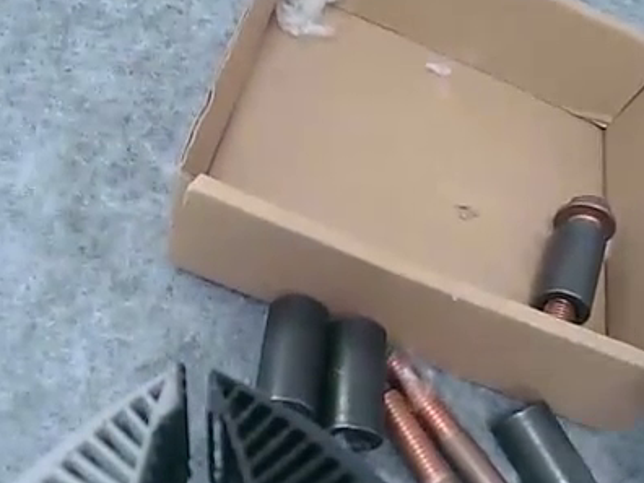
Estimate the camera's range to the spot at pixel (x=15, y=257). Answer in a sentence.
It's 0.204 meters away.
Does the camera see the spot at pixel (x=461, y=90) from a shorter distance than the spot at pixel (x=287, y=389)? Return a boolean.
false
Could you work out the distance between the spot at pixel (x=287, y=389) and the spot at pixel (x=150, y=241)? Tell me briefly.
Straight line: 0.065 meters.
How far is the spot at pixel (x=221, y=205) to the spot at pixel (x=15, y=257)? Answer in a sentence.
It comes to 0.065 meters.
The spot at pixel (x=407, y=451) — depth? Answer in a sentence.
The depth is 0.205 meters.
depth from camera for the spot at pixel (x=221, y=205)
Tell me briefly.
Close to 0.188 meters.
